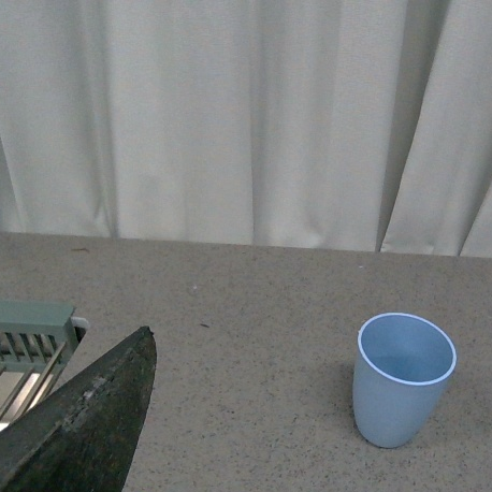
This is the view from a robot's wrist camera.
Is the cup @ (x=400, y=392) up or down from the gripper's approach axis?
Down.

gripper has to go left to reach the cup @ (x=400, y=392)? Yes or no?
No.

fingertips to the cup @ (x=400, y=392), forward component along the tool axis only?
15.2 cm.

